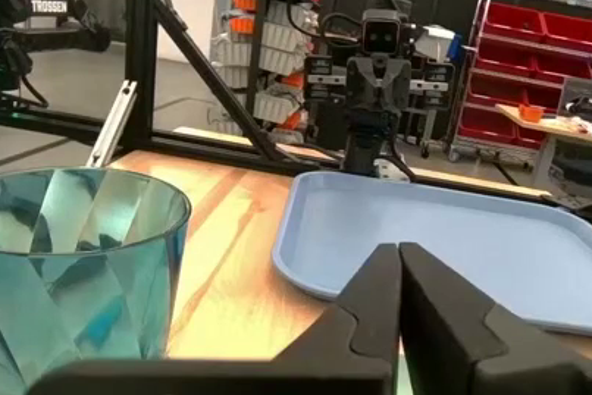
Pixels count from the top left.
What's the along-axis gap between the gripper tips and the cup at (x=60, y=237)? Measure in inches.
3.8

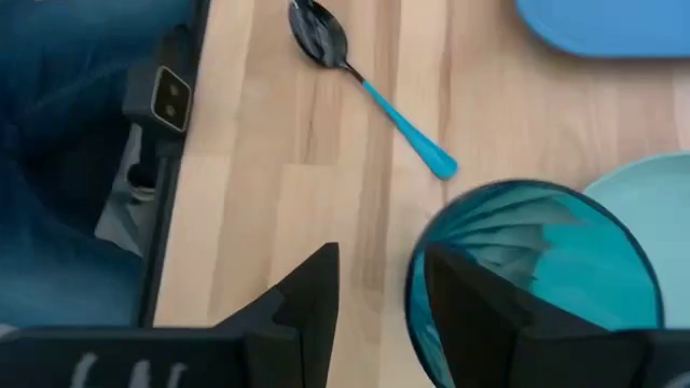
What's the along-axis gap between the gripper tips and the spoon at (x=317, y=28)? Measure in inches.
8.5

